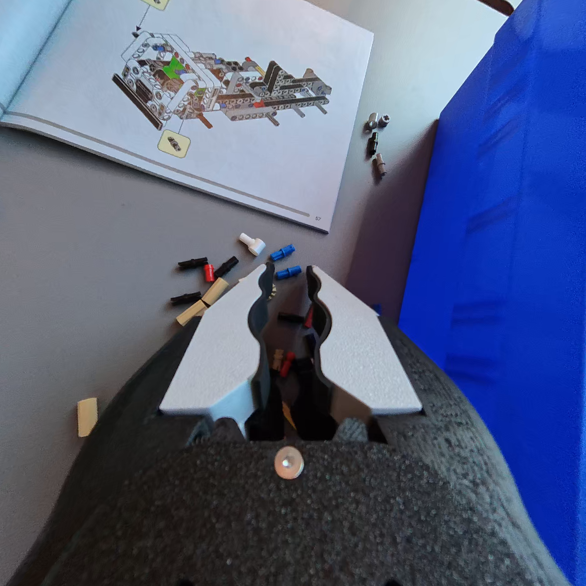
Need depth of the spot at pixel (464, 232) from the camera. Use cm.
12.6
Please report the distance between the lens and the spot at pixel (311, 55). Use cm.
18.3
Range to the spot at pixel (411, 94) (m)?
0.201
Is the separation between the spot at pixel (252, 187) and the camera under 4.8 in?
No
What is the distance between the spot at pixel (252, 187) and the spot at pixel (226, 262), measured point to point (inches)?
2.1
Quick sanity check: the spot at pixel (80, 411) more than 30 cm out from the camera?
No
